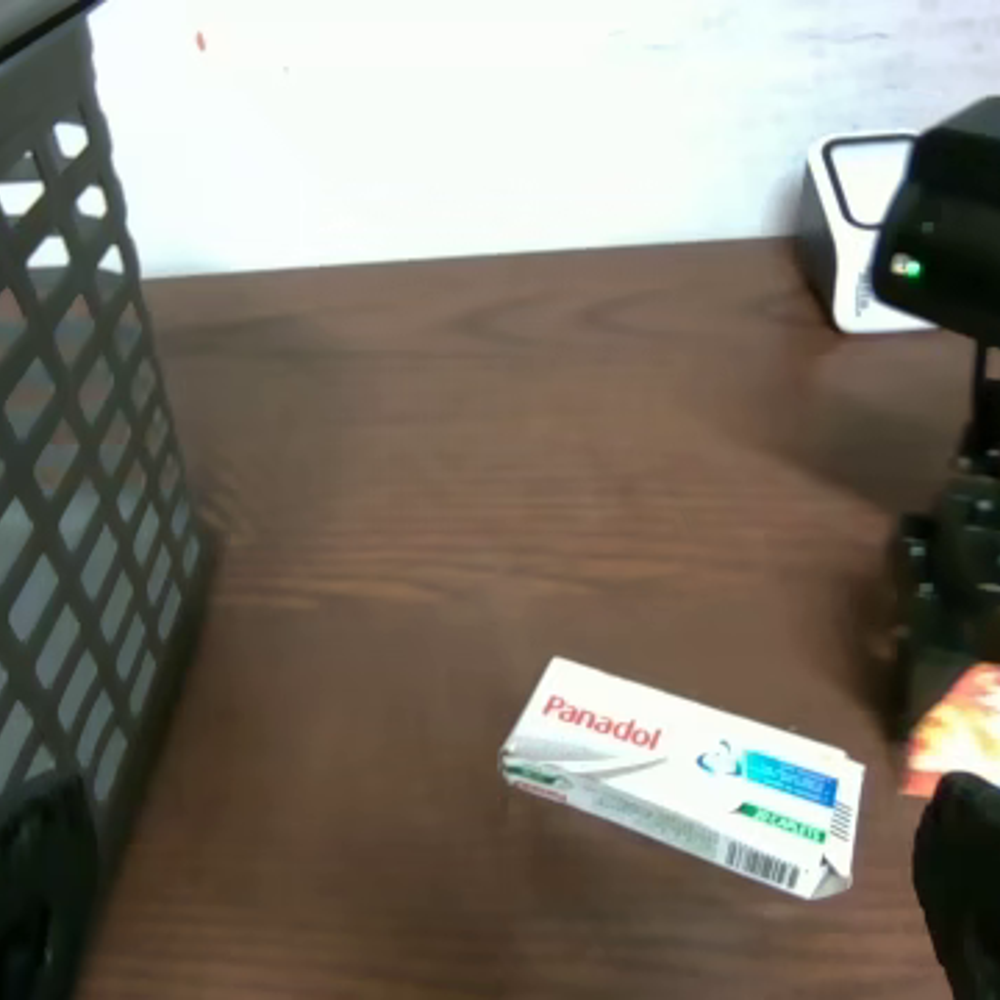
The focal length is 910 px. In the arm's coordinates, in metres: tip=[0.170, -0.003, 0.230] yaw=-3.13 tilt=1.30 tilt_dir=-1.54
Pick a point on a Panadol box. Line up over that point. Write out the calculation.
Panadol box: at (734, 790)
Spot straight below the gripper: below the picture
Offset right in the picture ≈ 0.072 m
Offset up in the picture ≈ 0.127 m
Picture right, in the arm's axes = (cos(yaw), sin(yaw)) = (cos(-3.13), sin(-3.13)) = (-1.000, -0.012)
Picture up, in the arm's axes = (-sin(yaw), cos(yaw)) = (0.012, -1.000)
Move = offset right · picture right + offset up · picture up = 0.072 · (-1.000, -0.012) + 0.127 · (0.012, -1.000) = (-0.070, -0.128) m
New position = tip + move = (0.170, -0.003) + (-0.070, -0.128) = (0.100, -0.131) m
Distance to move = √((-0.070)² + (-0.128)²) = 0.146 m
Already lined up (within 0.02 m)? 0.146 ≥ 0.02, so no
